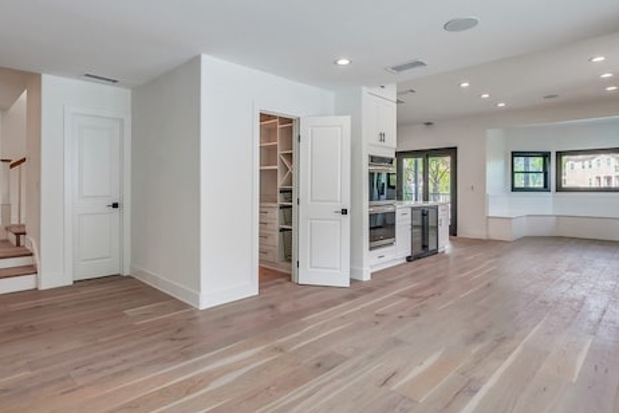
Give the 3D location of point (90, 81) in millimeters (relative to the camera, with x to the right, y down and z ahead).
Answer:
(-2725, -1565, 4466)

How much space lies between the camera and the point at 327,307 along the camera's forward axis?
3704 millimetres

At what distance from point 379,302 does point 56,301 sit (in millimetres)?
3406

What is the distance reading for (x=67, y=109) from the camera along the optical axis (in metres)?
4.38

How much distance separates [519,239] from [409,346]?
654 centimetres

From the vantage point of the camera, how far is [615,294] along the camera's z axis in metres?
4.14

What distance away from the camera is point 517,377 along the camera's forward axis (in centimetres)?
238

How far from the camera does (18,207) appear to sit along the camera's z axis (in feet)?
18.9

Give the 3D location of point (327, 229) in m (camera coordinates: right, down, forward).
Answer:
(0.22, 0.28, 4.50)

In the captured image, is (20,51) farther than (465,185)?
No

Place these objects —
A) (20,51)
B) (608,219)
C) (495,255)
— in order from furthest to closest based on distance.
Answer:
(608,219), (495,255), (20,51)

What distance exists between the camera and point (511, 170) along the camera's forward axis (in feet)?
28.9

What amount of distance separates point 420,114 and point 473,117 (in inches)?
49.9

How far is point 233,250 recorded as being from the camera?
3.93m

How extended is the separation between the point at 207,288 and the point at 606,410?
123 inches

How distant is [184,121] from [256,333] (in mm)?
2265

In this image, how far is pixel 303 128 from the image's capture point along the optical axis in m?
4.50

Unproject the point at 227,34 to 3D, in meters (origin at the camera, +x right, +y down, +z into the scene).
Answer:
(-0.70, -1.46, 3.02)

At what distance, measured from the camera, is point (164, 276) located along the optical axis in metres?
4.23

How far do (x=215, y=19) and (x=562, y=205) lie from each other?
8885 millimetres

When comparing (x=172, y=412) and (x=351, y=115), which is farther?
(x=351, y=115)

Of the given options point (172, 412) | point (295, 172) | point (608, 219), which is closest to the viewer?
point (172, 412)

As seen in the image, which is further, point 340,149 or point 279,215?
point 279,215
